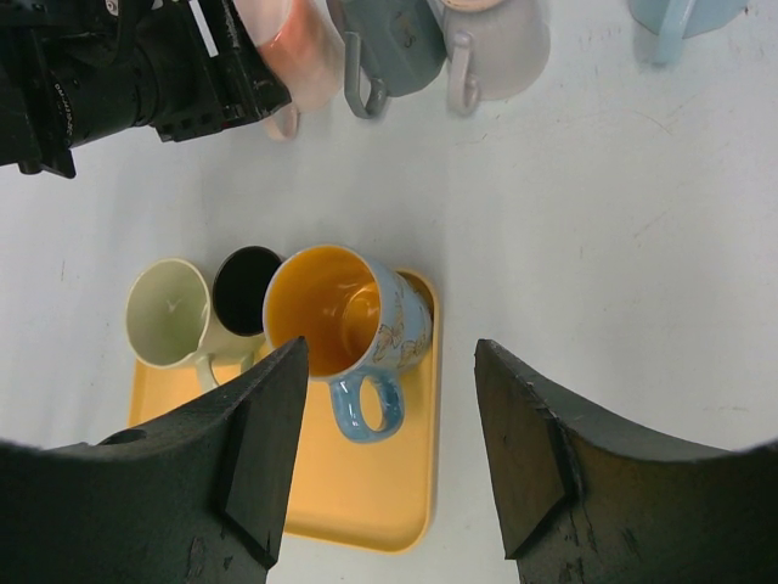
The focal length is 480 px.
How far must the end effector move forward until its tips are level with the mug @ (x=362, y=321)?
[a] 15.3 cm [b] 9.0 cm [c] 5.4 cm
a
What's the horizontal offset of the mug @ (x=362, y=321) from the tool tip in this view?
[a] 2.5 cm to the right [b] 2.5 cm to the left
b
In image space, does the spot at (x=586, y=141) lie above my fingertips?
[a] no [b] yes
b
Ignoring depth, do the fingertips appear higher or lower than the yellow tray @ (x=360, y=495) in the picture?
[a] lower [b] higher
b
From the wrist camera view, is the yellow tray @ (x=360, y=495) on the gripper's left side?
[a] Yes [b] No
a
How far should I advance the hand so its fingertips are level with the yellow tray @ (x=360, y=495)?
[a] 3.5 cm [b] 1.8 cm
a
